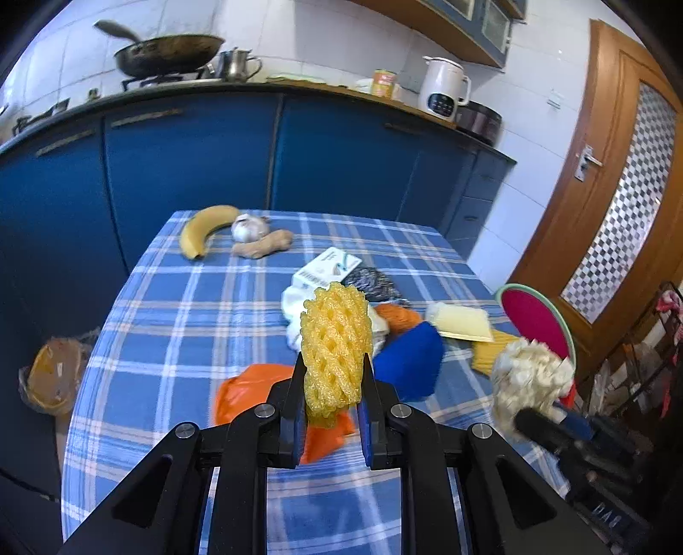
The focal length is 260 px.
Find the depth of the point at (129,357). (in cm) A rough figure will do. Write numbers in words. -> nineteen centimetres
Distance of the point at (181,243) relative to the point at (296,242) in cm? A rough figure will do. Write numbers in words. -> seventeen centimetres
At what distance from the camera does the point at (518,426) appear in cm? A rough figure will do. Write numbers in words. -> twelve centimetres
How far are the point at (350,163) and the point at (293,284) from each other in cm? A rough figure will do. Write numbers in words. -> forty-eight centimetres
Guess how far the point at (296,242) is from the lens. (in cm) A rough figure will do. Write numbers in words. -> forty centimetres
